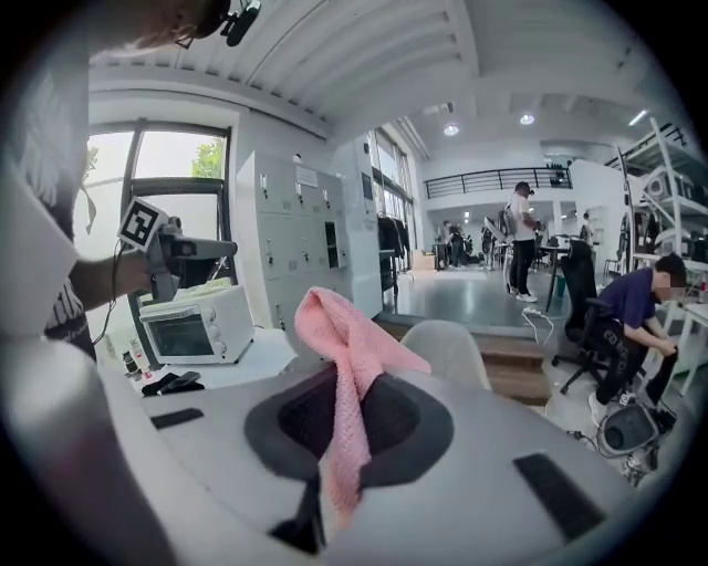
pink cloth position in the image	(335, 331)
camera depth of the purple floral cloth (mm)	Not in frame.
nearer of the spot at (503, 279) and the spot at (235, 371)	spot at (235, 371)
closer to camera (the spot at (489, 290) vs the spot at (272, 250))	spot at (272, 250)
